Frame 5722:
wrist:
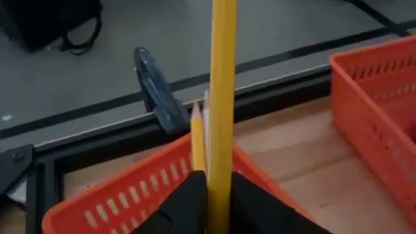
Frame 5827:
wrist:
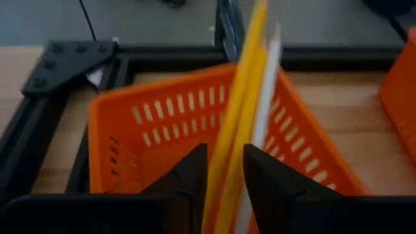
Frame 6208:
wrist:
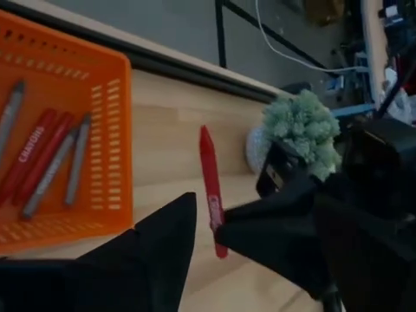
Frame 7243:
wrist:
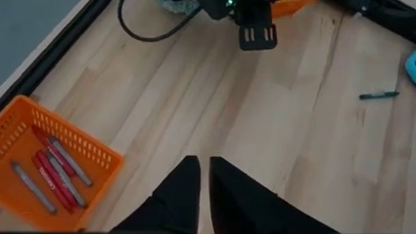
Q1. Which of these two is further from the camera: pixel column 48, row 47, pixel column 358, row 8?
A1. Pixel column 358, row 8.

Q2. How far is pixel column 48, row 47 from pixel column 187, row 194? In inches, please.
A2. 17.7 in.

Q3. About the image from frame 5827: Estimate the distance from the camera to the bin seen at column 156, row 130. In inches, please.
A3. 5.6 in.

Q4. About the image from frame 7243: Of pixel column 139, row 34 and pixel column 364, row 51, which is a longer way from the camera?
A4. Pixel column 364, row 51.

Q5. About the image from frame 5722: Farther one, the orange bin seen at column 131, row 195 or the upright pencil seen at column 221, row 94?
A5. The orange bin.

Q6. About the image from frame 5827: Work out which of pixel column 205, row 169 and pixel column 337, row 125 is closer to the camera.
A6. Pixel column 205, row 169.

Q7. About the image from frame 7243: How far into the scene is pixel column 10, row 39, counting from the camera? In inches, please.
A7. 51.1 in.

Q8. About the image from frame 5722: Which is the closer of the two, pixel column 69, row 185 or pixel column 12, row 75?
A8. Pixel column 69, row 185.

